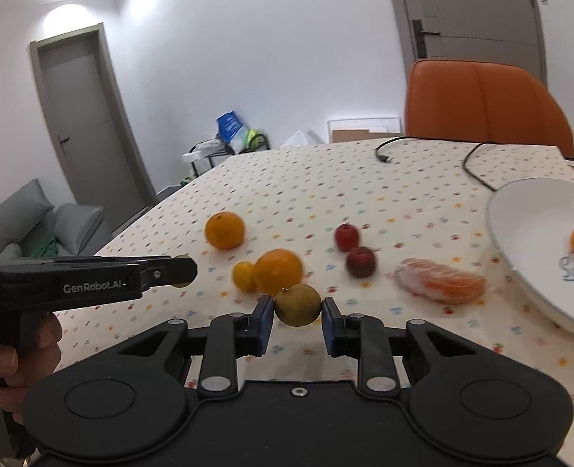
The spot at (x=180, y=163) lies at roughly 2.49 metres from the camera.
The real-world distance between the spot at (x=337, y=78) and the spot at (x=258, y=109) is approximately 0.62 metres.
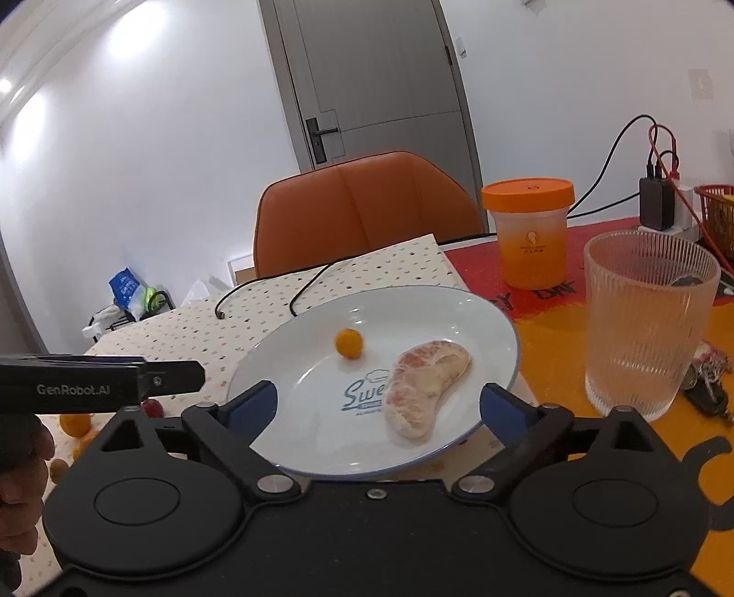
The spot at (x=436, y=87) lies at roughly 1.45 metres from the camera.
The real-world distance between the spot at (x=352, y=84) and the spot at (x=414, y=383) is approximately 1.65 metres.
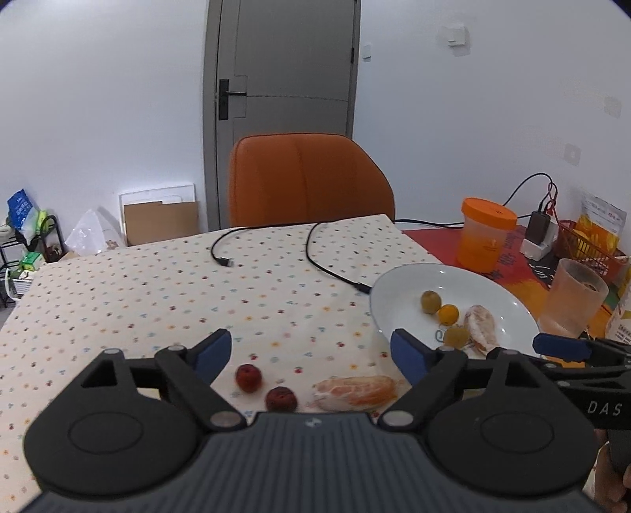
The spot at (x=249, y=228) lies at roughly 0.52 metres from the camera.
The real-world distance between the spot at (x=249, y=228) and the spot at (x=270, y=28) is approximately 1.44 metres.
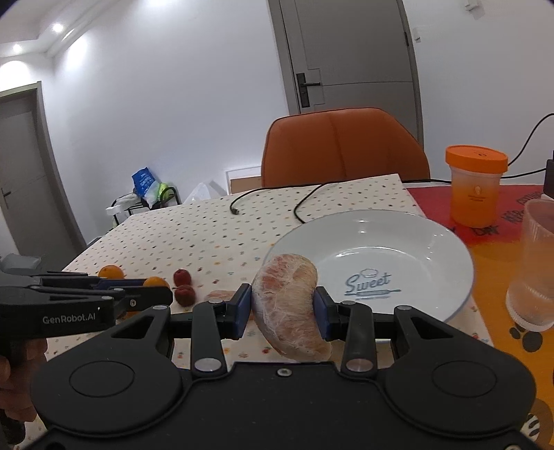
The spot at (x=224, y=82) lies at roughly 1.55 metres from the camera.
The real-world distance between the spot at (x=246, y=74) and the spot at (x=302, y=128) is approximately 1.18 metres.
